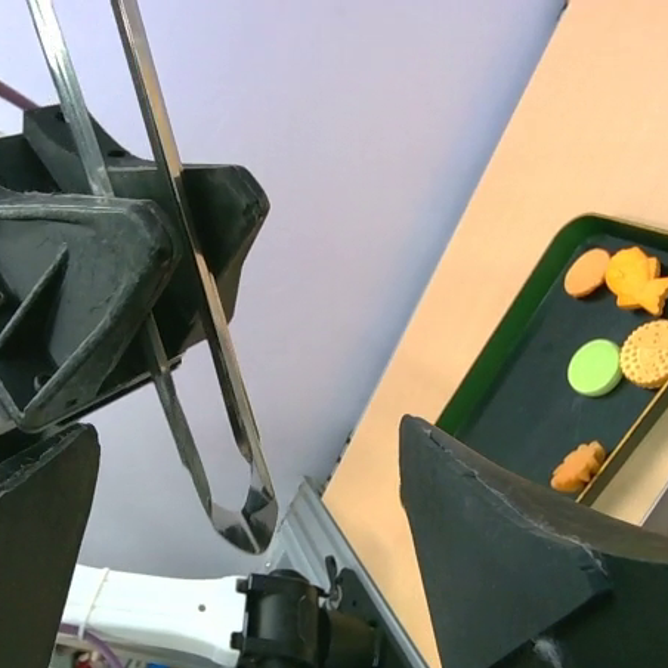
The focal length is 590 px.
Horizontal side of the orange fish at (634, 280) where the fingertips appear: left
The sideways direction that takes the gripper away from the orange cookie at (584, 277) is left.
